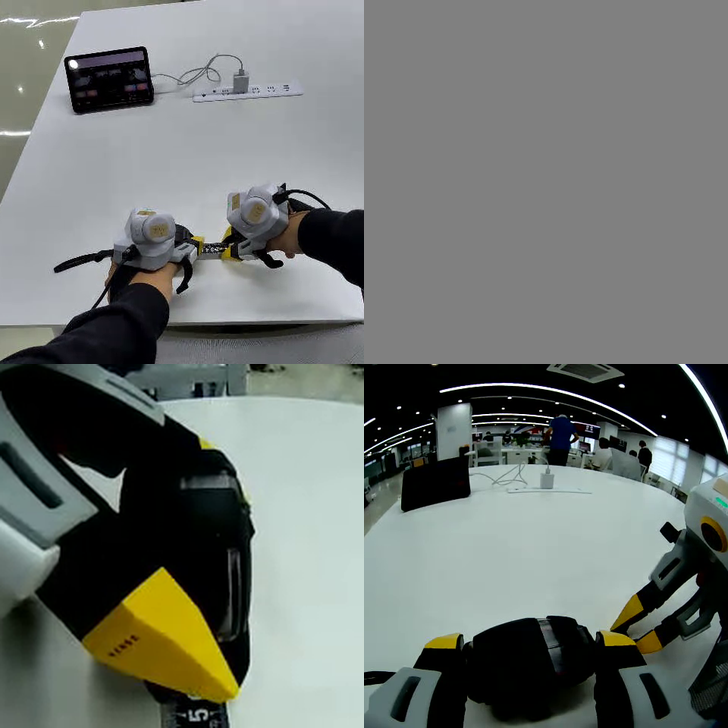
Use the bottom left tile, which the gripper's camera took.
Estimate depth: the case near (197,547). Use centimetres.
Around 11.2 cm
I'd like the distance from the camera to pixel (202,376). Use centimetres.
Around 89.9 cm
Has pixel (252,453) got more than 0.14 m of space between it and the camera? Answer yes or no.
Yes
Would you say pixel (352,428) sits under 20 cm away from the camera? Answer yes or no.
No
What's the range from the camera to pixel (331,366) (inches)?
Around 173.3 in
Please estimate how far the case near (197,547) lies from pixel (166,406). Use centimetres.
Around 40.3 cm
